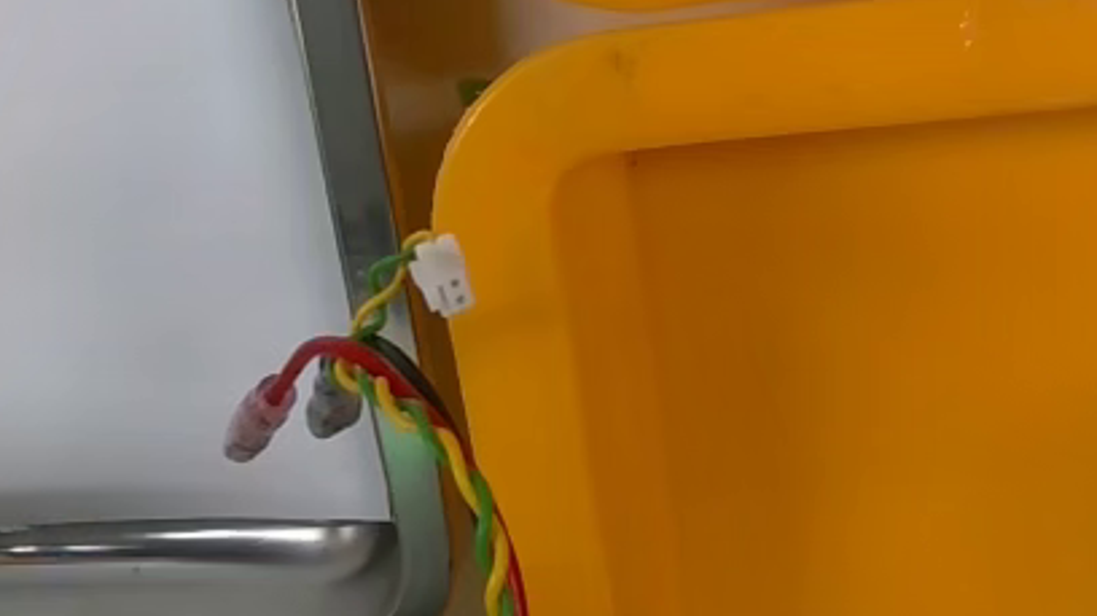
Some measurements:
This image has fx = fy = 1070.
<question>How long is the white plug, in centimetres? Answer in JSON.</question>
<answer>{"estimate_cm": 1.1}</answer>
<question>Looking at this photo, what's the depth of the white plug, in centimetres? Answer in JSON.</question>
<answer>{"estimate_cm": 13.9}</answer>
